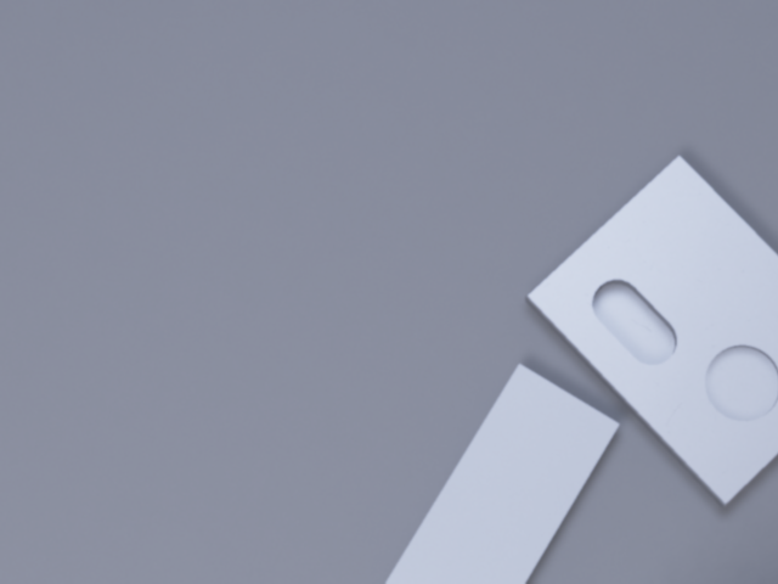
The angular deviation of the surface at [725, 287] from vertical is 90°.
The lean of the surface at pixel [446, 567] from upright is 90°.
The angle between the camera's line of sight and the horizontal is 79°.
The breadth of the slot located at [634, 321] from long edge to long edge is 1.3cm.
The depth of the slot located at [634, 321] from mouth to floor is 0.7cm.
